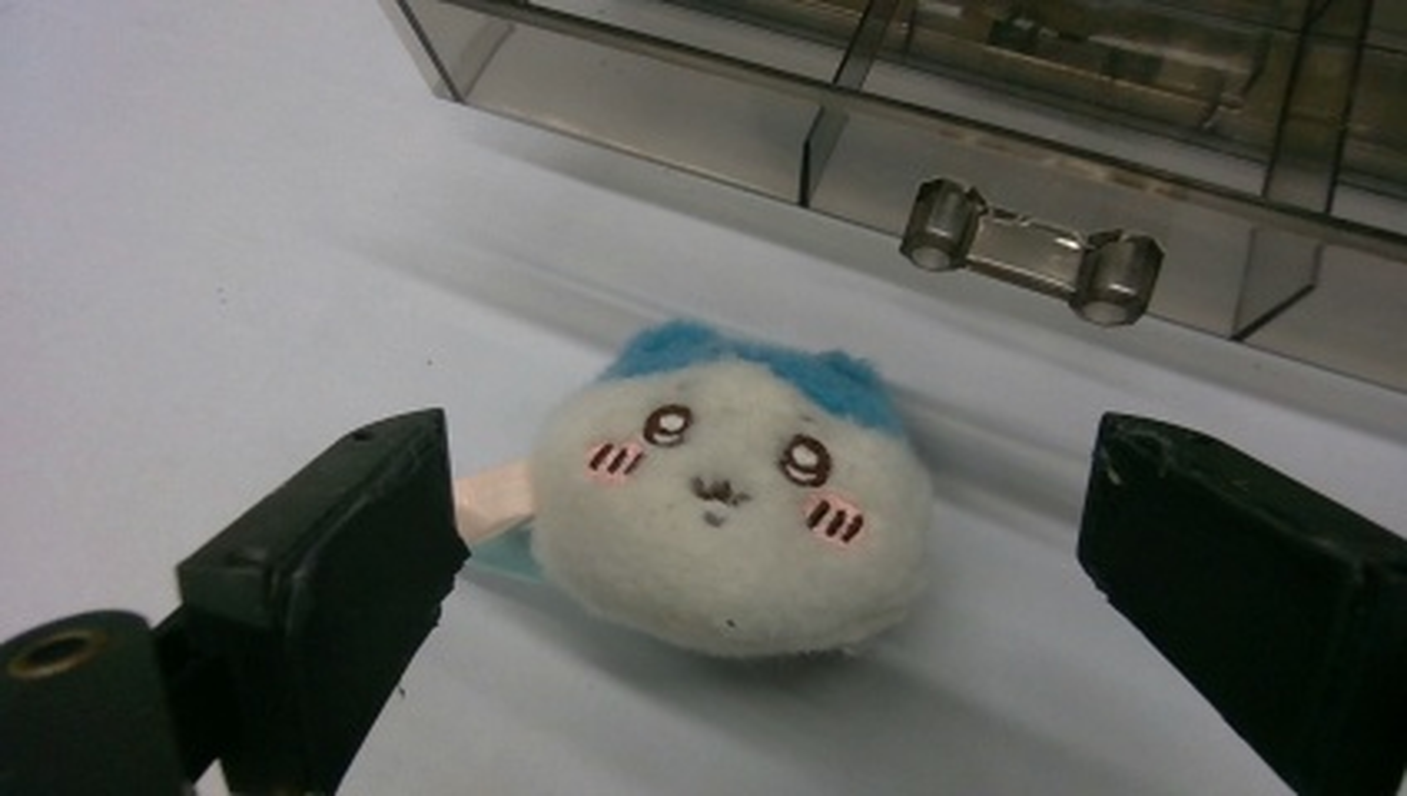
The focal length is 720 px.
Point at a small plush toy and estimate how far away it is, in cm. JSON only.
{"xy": [725, 472], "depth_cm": 10.4}
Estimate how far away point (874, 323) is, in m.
0.154
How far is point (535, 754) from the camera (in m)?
0.124
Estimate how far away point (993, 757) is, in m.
0.119
